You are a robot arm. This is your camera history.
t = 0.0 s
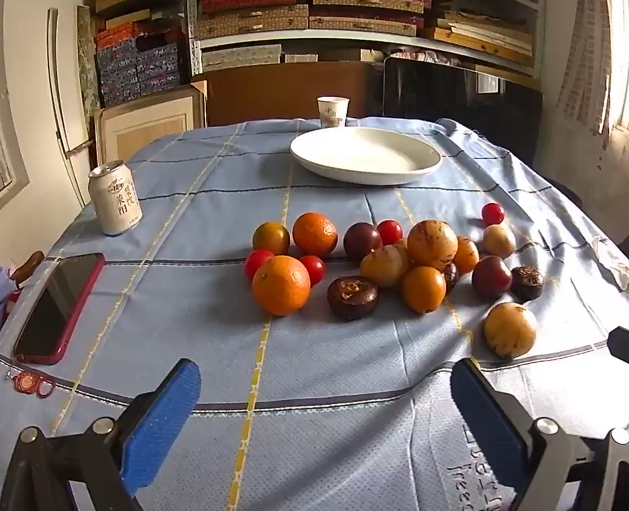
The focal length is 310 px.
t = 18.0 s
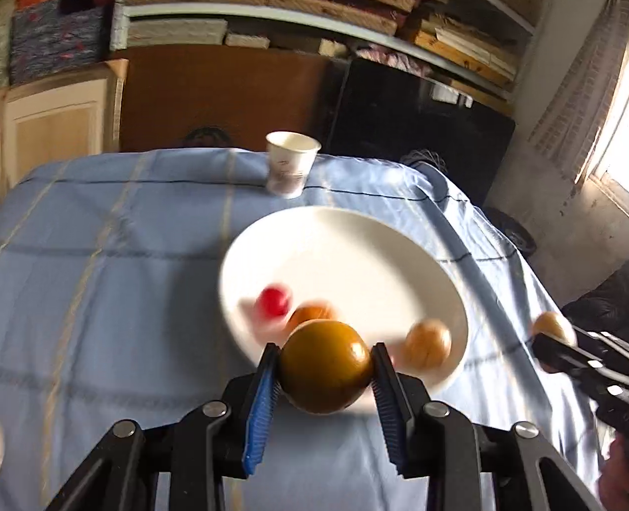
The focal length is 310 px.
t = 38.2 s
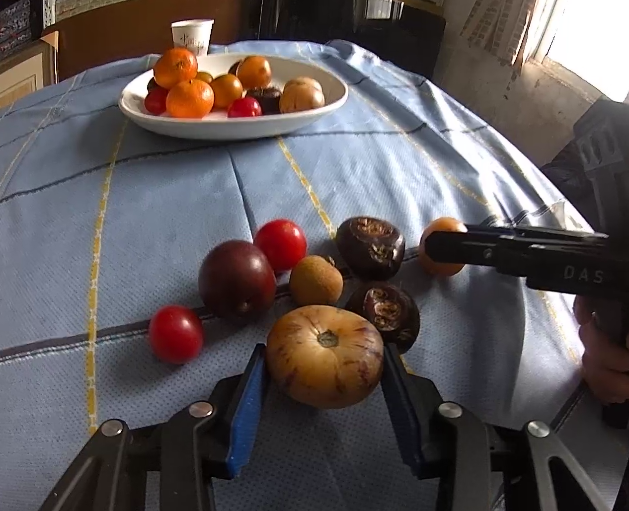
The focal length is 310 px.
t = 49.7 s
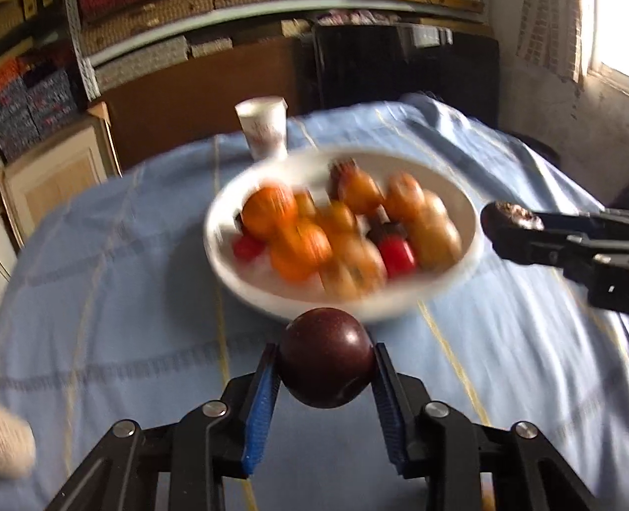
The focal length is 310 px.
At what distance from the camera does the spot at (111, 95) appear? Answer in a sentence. It's 0.900 m away.
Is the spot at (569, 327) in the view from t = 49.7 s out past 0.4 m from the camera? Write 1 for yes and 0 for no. 0
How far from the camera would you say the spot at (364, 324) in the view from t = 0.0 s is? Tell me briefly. Estimated at 0.235 m.
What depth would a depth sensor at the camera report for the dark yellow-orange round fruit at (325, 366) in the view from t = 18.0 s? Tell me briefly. About 0.104 m.
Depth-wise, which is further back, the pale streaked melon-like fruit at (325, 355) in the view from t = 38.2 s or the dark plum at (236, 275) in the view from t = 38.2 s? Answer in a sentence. I think the dark plum.
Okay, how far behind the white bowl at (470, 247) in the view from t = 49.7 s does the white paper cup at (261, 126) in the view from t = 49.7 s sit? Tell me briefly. 0.175 m.
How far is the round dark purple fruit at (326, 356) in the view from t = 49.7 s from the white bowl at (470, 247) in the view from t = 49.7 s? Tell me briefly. Best guess: 0.183 m.
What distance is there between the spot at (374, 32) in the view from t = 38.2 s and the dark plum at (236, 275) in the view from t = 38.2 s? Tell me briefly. approx 1.526 m
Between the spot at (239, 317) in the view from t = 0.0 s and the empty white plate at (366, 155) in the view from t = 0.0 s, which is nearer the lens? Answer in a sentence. The spot at (239, 317) in the view from t = 0.0 s is nearer the lens.
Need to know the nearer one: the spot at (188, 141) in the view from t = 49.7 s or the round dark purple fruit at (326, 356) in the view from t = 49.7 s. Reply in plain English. Closer: the round dark purple fruit at (326, 356) in the view from t = 49.7 s
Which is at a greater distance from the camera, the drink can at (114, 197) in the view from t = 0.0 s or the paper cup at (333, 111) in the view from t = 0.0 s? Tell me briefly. Farther: the paper cup
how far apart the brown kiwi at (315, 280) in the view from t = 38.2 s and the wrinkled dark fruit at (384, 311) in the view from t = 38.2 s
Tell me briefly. Straight line: 0.037 m.
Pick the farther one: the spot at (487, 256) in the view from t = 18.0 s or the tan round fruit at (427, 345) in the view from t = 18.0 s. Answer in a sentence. It's the spot at (487, 256) in the view from t = 18.0 s.
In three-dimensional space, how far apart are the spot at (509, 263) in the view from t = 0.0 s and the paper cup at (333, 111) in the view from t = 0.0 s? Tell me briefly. Around 0.508 m, point to point.
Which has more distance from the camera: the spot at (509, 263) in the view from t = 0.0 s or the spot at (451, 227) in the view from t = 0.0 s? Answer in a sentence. The spot at (451, 227) in the view from t = 0.0 s is the more distant one.
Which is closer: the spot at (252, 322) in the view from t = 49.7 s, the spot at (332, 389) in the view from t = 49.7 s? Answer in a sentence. The spot at (332, 389) in the view from t = 49.7 s is nearer.
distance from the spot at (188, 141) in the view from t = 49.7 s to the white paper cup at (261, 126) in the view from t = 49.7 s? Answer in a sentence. That's roughly 0.894 m.
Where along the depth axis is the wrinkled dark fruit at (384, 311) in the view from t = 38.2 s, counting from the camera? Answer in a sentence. That's 0.144 m.
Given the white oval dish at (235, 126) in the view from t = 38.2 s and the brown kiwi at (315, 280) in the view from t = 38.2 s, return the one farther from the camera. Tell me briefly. Looks like the white oval dish.
